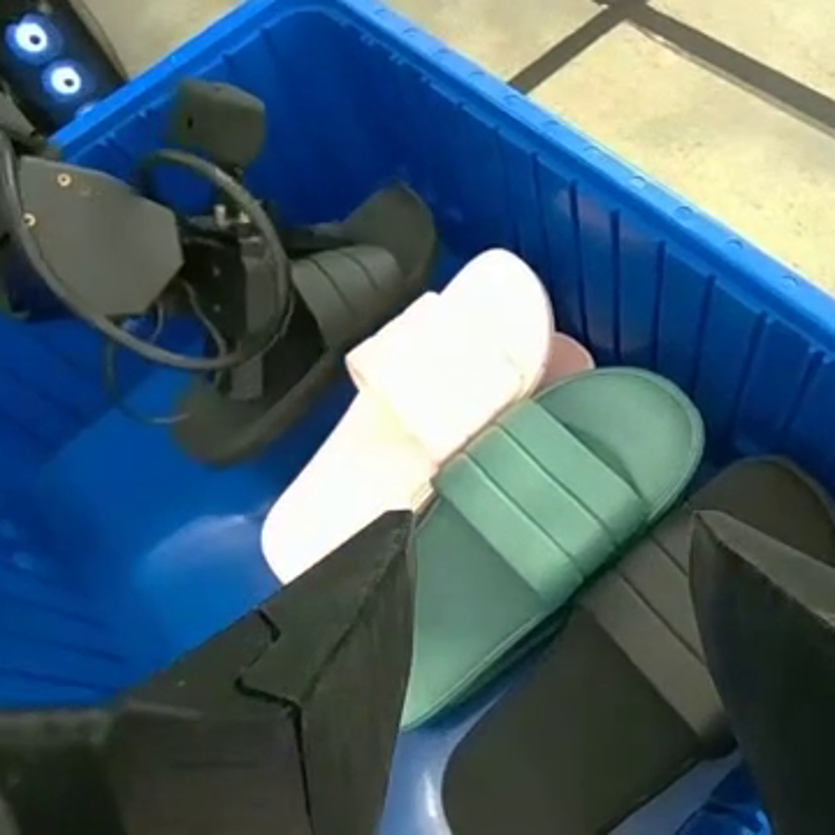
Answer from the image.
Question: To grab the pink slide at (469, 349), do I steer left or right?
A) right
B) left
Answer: B

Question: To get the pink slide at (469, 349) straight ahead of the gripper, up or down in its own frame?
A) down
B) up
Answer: A

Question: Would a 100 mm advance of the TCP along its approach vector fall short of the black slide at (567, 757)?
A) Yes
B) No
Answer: A

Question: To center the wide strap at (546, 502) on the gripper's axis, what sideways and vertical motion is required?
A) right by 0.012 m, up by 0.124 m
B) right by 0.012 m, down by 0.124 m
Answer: B

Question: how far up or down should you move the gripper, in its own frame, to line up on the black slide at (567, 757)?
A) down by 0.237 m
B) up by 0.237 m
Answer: A

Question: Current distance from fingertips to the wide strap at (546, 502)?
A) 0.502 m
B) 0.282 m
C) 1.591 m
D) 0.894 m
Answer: B

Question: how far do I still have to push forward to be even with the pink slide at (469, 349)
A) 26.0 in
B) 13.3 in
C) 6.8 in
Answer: B

